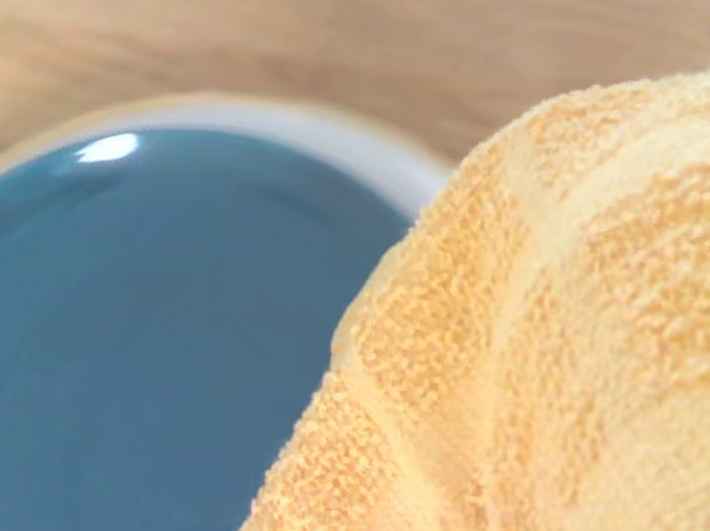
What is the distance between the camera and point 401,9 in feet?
1.125

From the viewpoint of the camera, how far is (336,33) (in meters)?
0.342

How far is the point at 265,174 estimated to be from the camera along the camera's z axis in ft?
1.042

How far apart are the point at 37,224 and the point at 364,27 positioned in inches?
5.45

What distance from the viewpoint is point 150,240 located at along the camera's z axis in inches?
12.60

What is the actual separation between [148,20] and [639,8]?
0.604 feet

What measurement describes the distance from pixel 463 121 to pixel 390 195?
48 millimetres

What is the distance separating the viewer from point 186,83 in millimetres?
344

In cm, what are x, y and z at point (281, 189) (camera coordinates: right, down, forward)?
(-2.5, -2.7, 31.6)

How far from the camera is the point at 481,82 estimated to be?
13.28 inches

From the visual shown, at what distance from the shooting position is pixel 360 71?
0.339 m

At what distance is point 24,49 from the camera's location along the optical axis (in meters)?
0.350

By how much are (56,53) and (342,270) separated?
0.141 meters

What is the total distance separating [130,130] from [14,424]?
0.108 m

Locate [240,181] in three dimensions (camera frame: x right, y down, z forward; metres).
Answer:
(-0.040, -0.029, 0.318)

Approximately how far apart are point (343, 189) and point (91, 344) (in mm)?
102

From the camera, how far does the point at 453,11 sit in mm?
342

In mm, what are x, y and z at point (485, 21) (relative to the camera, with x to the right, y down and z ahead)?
(49, -91, 341)
